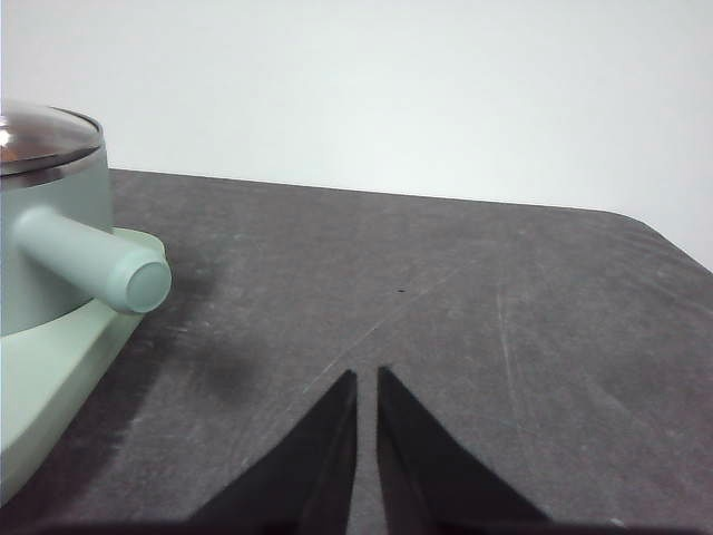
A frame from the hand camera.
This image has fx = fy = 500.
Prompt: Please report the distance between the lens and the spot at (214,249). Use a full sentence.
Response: From where the picture was taken, the spot at (214,249) is about 512 mm away.

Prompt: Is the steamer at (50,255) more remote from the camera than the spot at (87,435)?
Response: no

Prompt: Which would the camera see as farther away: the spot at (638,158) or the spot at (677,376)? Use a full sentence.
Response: Depth comparison of the spot at (638,158) and the spot at (677,376): the farther is the spot at (638,158).

